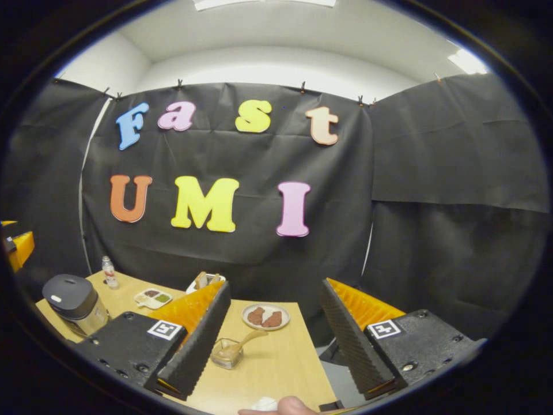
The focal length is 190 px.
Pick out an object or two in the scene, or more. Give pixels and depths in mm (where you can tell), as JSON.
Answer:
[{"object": "cooker", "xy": [72, 297]}, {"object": "small glass holder", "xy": [226, 354]}, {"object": "wooden spoon", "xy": [246, 340], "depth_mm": 364}]

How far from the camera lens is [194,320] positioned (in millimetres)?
80

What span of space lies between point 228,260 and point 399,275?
0.862 metres

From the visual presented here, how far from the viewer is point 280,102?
3.237ft

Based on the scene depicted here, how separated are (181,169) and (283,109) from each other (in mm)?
722

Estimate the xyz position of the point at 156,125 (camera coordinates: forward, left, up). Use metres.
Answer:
(0.858, 0.734, 0.579)

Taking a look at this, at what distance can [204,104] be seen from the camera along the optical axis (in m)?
0.920

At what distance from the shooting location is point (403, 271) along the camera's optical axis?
680 millimetres

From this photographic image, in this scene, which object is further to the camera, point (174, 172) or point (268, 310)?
point (174, 172)

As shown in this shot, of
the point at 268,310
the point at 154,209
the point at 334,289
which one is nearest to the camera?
the point at 334,289

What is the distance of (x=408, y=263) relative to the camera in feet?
2.187

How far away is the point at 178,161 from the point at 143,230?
1.574 ft

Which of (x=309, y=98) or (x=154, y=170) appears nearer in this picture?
(x=154, y=170)

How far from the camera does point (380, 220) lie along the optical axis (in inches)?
36.09

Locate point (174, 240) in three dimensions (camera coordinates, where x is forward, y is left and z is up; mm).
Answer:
(866, 543, -194)

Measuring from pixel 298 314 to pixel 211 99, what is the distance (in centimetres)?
141.9

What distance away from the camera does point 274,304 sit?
0.735m

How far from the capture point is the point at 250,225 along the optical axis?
927 millimetres
